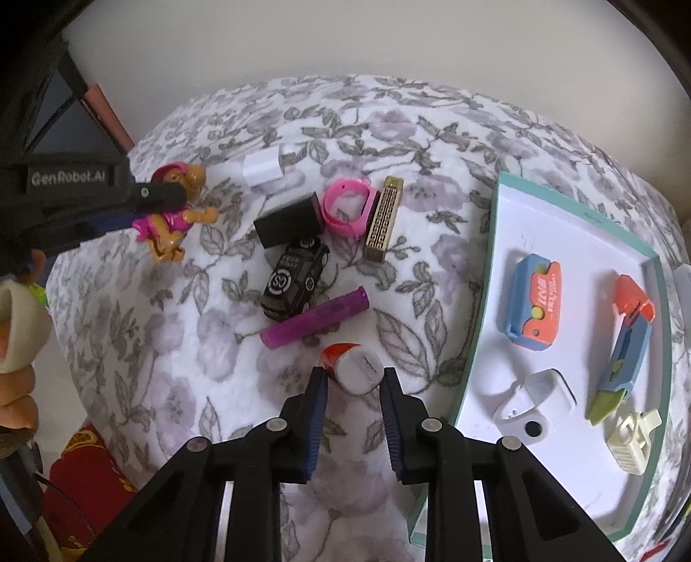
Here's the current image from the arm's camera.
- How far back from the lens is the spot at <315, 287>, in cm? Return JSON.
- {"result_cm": 20.4}
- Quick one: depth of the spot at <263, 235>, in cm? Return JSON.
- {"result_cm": 19.7}
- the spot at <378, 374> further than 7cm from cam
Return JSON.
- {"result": true}
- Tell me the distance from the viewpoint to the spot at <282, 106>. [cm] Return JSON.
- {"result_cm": 34.3}
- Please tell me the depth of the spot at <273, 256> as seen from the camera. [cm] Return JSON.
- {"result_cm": 22.4}
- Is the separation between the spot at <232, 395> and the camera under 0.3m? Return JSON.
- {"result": true}
